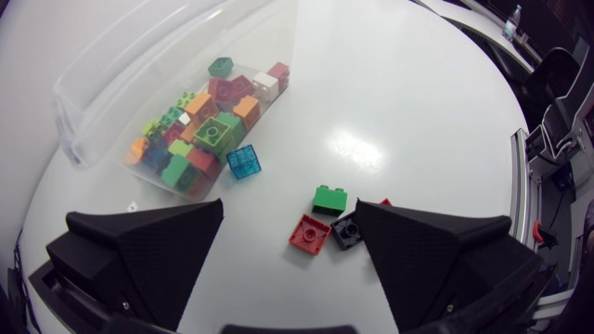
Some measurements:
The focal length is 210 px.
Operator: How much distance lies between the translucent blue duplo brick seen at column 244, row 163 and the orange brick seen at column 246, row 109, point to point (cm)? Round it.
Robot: 6 cm
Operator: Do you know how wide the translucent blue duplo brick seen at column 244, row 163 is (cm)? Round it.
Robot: 3 cm
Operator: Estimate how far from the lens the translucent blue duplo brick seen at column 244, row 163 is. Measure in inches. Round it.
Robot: 9 in
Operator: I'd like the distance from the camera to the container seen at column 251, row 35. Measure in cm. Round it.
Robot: 17 cm
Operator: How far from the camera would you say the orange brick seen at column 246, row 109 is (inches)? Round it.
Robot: 10 in
